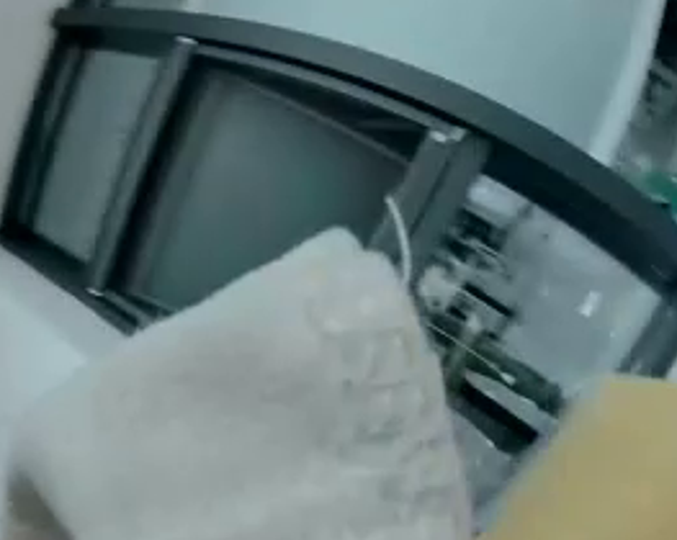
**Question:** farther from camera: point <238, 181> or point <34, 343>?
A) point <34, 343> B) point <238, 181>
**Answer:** B

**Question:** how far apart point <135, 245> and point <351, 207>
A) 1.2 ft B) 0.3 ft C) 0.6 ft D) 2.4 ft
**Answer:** D

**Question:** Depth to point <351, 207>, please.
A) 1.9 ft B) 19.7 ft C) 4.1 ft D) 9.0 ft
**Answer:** C

